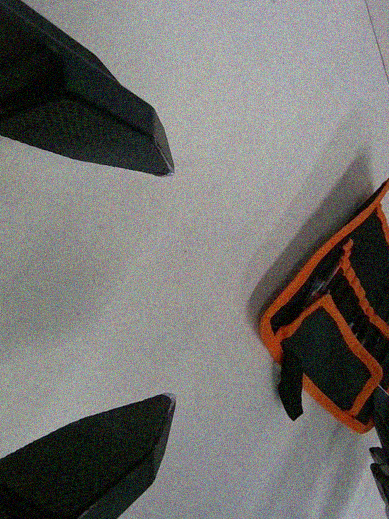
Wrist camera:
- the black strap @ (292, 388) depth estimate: 223 millimeters
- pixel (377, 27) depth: 222 millimeters
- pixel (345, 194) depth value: 237 millimeters
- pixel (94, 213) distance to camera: 121 millimeters
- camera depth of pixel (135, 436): 79 millimeters
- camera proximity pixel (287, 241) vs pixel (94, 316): pixel (94, 316)
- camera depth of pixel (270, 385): 226 millimeters
